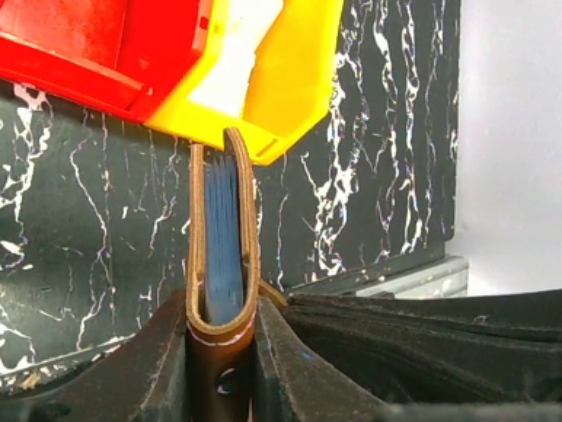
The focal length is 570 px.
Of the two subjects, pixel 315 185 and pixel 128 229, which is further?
pixel 315 185

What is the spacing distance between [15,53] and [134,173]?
12.8cm

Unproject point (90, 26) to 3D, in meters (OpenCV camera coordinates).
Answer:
(-0.121, -0.117, 0.359)

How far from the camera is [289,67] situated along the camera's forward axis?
441 mm

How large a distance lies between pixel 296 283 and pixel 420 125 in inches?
10.51

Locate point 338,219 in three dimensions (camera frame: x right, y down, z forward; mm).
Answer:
(56, 9, 579)

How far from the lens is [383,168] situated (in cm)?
63.5

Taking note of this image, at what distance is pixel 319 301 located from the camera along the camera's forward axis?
0.17 m

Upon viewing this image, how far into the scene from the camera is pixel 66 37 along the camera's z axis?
0.34 metres

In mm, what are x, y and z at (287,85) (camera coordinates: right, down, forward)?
(4, -95, 439)

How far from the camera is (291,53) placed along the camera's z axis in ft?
1.45

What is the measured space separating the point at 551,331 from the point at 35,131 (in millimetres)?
304

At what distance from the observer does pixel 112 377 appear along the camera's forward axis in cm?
8.5

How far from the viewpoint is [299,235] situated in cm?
53.6

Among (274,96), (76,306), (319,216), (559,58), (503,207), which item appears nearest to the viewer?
(76,306)

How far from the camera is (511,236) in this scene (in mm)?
750

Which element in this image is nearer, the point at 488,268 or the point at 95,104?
the point at 95,104

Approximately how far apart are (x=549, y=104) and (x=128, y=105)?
54.5cm

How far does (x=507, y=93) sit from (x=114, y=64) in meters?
0.53

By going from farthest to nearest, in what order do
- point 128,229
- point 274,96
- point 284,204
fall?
point 284,204
point 274,96
point 128,229

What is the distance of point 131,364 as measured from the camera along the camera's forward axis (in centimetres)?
9.1

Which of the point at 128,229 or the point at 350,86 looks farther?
the point at 350,86

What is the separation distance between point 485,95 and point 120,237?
1.780ft
